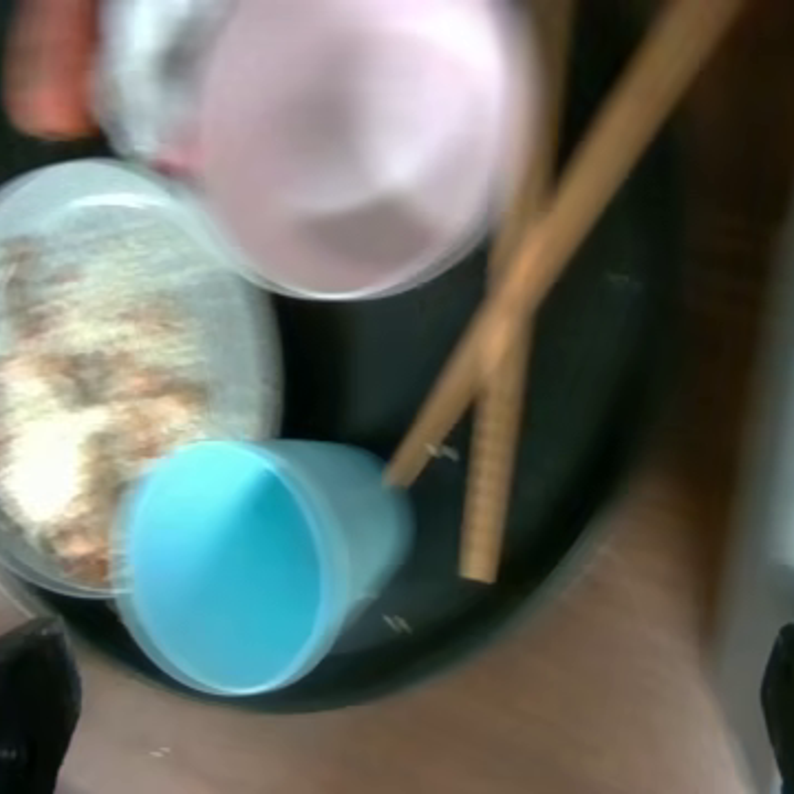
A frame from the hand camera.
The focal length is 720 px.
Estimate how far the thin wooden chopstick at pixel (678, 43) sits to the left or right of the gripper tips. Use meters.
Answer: right by 0.084
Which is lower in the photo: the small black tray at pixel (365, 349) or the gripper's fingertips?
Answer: the gripper's fingertips
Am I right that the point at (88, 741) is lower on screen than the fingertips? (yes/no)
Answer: yes
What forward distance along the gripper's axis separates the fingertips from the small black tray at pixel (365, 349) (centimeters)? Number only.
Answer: 19.6
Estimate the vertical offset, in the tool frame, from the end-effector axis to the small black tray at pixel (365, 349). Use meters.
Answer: down by 0.032
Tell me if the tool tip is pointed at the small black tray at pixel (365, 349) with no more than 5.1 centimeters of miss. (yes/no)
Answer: yes
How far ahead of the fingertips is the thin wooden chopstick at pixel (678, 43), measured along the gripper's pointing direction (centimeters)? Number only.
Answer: 18.3
